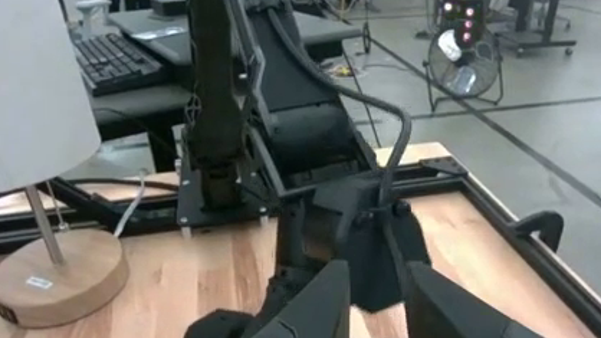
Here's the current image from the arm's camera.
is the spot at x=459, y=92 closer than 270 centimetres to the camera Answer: No
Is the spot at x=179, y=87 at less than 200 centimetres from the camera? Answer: Yes
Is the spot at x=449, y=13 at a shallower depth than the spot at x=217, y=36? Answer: No
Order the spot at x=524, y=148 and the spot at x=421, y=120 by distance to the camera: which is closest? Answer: The spot at x=524, y=148
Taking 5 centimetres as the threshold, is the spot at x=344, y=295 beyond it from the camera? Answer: Yes
